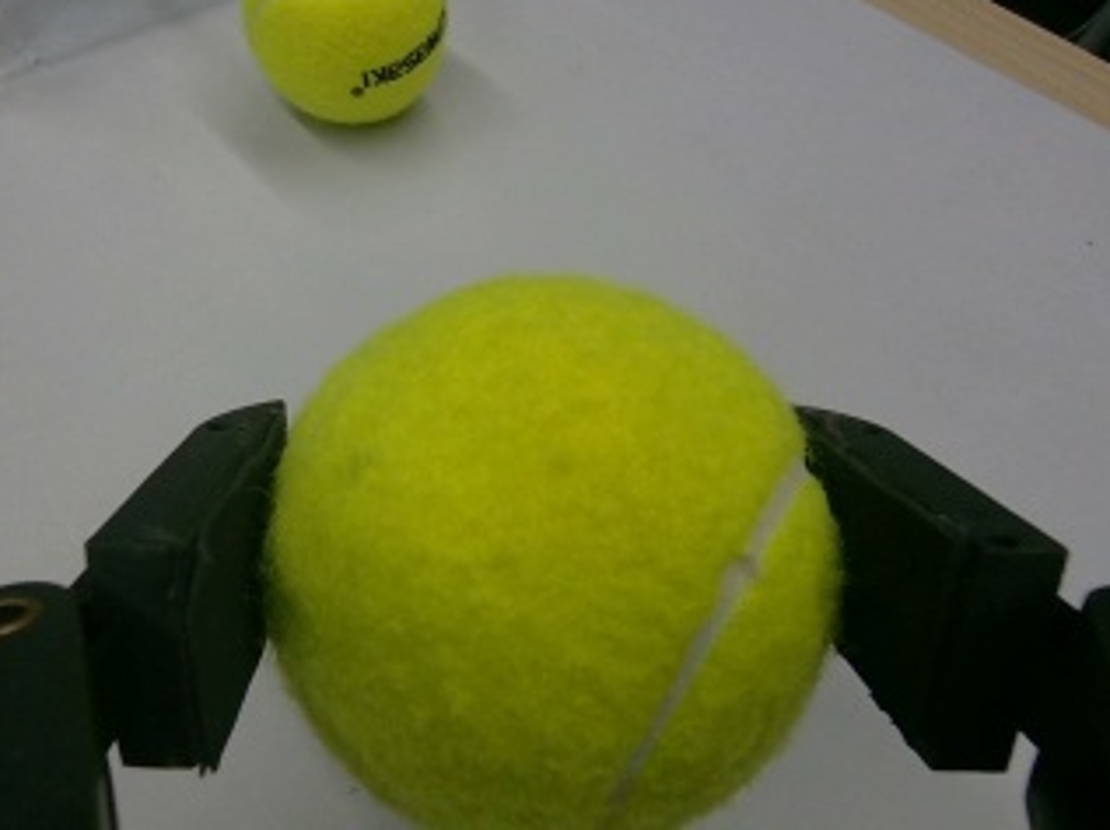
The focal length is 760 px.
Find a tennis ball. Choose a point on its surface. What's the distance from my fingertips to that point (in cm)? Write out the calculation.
Where the fingertips would meet: at (531, 452), depth ≈ 11.2 cm
Tennis ball: at (551, 555), depth ≈ 6.7 cm
Ahead = object depth - fingertip depth = 6.7 - 11.2 = -4.5 cm
Right of the fingertips ≈ -0.2 cm
Down from the fingertips ≈ 0.6 cm
Distance = √(ahead² + right² + down²) = √((-4.5)² + (-0.2)² + 0.6²) = 4.5 cm
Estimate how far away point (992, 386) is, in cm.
22.7
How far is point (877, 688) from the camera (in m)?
0.078
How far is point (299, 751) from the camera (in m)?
0.165
